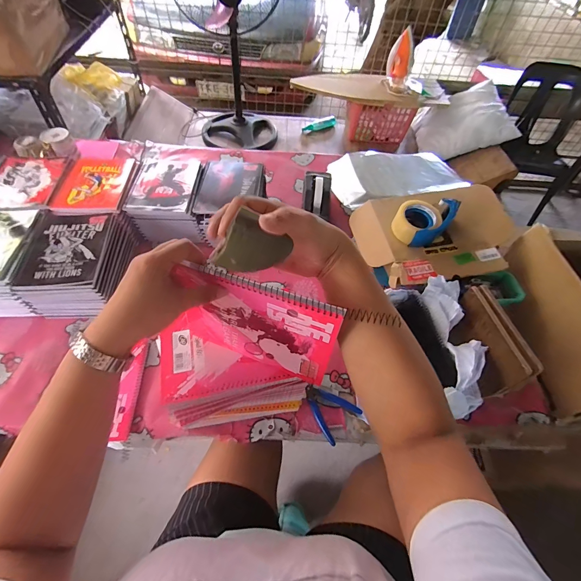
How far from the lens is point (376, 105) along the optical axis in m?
1.563

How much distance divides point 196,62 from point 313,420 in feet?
6.462

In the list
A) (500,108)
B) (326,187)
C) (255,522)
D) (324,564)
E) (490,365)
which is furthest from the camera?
(500,108)

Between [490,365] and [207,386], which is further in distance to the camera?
[490,365]

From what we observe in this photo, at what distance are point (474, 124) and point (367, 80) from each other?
58.0 centimetres

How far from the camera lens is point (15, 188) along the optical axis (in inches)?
28.75

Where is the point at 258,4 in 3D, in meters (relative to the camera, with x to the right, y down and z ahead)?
(-0.145, -1.283, 1.412)

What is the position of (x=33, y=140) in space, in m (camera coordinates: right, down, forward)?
(-0.740, -0.433, 0.909)

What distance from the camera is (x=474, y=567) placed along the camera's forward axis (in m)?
0.208

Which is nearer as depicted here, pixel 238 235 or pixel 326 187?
pixel 238 235

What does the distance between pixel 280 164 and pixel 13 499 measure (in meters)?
0.984

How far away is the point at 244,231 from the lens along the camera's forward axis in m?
0.279

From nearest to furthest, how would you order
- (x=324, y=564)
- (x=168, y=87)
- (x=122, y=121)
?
(x=324, y=564) < (x=122, y=121) < (x=168, y=87)

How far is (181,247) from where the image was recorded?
0.322m

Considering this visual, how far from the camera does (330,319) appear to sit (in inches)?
12.79

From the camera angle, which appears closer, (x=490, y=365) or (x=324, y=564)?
(x=324, y=564)

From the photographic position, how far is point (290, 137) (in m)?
1.747

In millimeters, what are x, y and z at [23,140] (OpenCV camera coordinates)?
(-763, -427, 900)

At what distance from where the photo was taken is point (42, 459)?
27.6 centimetres

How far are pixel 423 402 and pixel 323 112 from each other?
1.977 metres

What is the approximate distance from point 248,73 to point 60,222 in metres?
1.484

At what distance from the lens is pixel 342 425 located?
597 mm

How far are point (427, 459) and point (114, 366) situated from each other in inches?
11.87
